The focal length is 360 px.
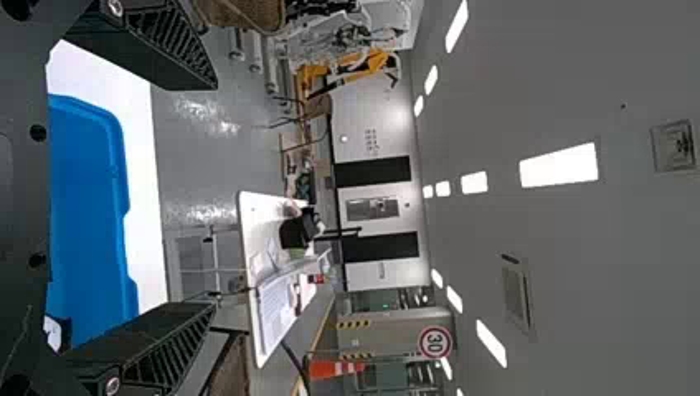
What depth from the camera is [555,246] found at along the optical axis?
312.9 centimetres

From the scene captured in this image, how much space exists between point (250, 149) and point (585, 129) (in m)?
2.874

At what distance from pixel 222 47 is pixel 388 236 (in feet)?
21.403

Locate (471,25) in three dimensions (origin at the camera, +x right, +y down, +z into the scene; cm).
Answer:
(156.1, -221.7, 460.4)

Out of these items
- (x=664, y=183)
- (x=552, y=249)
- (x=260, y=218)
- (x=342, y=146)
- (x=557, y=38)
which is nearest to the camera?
(x=260, y=218)

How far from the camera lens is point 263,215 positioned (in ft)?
4.674

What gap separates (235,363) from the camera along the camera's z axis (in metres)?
1.652

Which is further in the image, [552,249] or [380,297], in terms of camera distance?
[380,297]

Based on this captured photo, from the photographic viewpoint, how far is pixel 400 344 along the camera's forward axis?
24.693 feet

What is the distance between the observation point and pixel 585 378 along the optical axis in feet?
9.424

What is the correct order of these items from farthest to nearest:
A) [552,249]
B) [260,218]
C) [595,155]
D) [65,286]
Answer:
[552,249]
[595,155]
[260,218]
[65,286]

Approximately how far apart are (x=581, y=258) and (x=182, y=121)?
310.9 cm

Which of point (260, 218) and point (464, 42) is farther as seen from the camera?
point (464, 42)

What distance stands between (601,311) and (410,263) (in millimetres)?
6463

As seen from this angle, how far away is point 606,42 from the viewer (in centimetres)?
223.9

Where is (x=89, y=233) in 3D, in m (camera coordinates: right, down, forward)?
(-0.303, 0.043, 0.411)

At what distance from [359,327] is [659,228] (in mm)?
6345

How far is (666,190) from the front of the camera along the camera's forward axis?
1.916m

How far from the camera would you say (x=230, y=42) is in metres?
3.308

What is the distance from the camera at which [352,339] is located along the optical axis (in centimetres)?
754.6

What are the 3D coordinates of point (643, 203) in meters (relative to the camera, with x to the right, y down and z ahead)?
(1.719, 0.044, 2.082)

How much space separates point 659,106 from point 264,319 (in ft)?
7.401

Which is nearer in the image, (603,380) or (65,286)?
(65,286)
